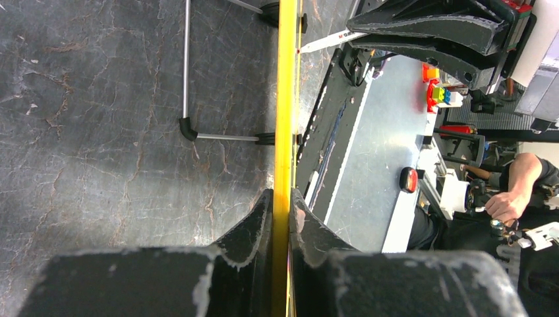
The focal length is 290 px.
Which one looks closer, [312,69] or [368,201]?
[312,69]

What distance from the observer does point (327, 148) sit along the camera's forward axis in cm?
48.5

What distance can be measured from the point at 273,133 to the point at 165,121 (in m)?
0.144

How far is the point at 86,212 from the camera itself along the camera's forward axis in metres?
0.231

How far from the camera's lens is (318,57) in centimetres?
44.4

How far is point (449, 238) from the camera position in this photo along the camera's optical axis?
1.033 meters

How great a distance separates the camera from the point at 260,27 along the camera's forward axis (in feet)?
1.153

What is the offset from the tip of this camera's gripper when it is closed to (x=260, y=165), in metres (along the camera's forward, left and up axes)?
(0.223, 0.029, 0.011)

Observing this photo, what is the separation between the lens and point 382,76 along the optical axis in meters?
0.617

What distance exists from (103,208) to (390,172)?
0.616 meters

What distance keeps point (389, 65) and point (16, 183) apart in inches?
25.92

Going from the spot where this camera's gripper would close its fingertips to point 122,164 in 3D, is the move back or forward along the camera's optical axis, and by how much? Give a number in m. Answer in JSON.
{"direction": "forward", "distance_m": 0.100}

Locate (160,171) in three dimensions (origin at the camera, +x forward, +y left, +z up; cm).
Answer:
(27.5, 11.9, -1.2)

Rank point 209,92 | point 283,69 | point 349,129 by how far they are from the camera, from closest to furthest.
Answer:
1. point 283,69
2. point 209,92
3. point 349,129

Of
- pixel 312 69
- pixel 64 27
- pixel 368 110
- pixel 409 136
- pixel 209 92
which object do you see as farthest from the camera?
pixel 409 136

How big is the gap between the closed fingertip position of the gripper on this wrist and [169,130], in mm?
175

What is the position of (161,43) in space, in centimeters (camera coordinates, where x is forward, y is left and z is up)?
(26.5, 11.4, 10.8)

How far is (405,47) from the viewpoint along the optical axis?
24.5cm

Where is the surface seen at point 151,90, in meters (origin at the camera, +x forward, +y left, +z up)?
(0.262, 0.122, 0.063)

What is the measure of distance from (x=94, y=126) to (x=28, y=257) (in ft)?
0.349

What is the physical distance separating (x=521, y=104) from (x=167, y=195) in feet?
0.971

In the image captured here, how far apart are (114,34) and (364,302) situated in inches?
11.02

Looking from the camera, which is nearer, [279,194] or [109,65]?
[279,194]

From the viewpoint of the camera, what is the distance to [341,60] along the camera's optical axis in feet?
1.597

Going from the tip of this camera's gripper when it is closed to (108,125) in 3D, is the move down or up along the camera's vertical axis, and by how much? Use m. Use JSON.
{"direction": "up", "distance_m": 0.047}

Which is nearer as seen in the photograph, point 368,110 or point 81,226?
point 81,226

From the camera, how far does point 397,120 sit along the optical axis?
27.63 inches
